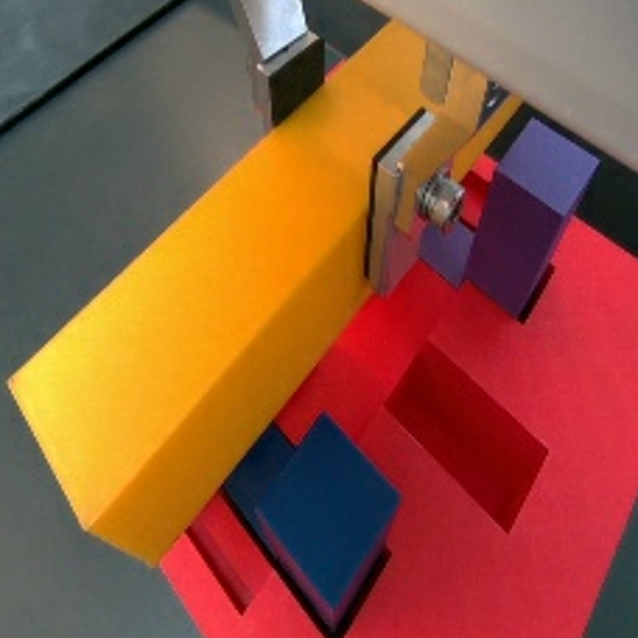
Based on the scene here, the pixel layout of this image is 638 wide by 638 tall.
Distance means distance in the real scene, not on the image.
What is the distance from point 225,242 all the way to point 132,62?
349 millimetres

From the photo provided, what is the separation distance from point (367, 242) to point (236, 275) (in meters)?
0.040

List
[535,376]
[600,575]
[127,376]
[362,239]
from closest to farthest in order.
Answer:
[127,376]
[362,239]
[600,575]
[535,376]

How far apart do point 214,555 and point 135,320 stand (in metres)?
0.106

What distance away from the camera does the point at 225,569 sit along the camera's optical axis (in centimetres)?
17.8

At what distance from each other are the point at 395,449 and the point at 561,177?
0.343 feet

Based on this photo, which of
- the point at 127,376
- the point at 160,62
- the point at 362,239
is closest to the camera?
the point at 127,376

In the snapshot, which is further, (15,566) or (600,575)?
(15,566)

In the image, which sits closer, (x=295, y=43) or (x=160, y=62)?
(x=295, y=43)

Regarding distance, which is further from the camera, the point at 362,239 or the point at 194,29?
the point at 194,29

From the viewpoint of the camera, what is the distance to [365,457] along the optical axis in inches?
5.05

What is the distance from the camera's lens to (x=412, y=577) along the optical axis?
16.5 centimetres

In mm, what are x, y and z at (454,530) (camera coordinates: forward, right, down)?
(171, 53, 62)

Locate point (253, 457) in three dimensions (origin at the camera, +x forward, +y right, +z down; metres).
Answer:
(0.195, -0.029, 0.046)

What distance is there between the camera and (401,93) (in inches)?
5.33

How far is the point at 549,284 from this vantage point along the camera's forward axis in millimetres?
215

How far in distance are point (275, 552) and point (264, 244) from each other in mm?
91

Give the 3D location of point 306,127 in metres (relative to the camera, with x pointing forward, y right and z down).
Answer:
(0.131, -0.004, -0.043)

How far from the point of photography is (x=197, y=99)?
1.193 ft

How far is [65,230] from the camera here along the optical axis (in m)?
0.312

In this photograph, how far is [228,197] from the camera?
0.392 feet

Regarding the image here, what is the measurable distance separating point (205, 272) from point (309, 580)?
2.63 inches

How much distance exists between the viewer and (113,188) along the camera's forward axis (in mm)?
326
